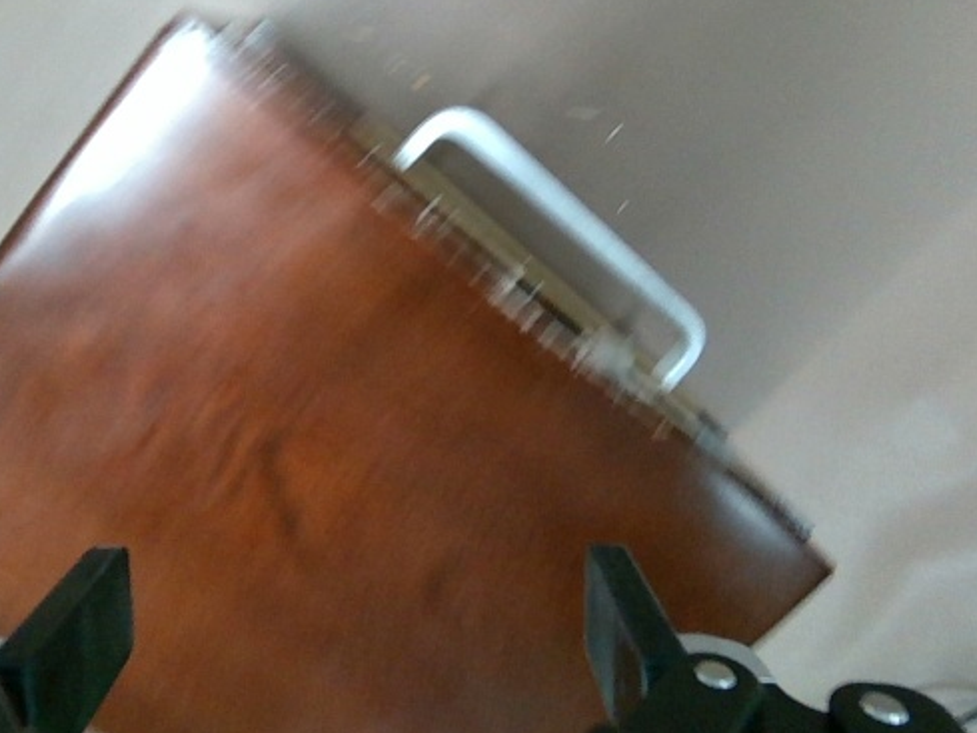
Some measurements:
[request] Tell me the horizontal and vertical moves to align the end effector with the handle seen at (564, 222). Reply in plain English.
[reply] The offset is 10.8 cm right and 6.5 cm up.
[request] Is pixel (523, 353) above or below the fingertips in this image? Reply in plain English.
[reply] Pixel (523, 353) appears above the fingertips in the image.
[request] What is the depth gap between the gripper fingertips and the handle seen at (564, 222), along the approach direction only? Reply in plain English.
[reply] 33.0 cm forward.
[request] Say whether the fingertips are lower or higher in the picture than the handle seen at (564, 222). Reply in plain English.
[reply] In the picture, the fingertips appear lower than the handle seen at (564, 222).
